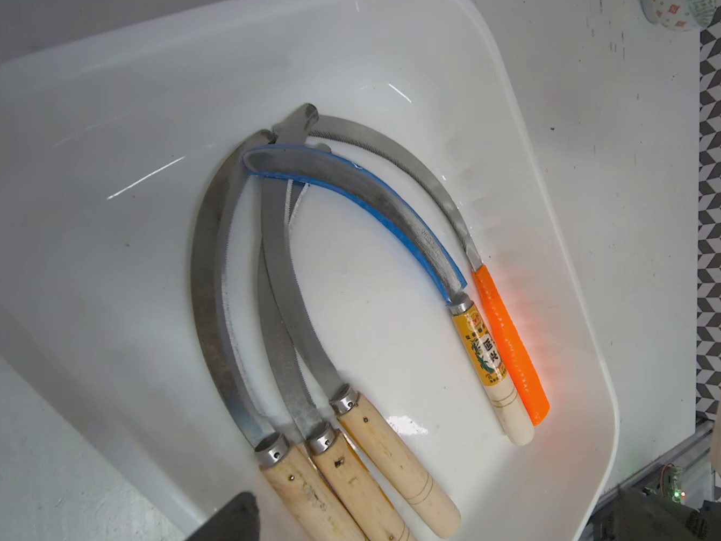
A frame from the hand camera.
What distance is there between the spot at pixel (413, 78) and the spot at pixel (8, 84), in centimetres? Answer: 18.9
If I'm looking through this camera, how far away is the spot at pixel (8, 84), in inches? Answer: 4.9
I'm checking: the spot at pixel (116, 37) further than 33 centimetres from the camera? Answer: No.
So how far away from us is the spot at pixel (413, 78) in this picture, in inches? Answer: 9.4
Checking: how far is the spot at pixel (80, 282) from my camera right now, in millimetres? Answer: 183
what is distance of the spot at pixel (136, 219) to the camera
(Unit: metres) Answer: 0.193
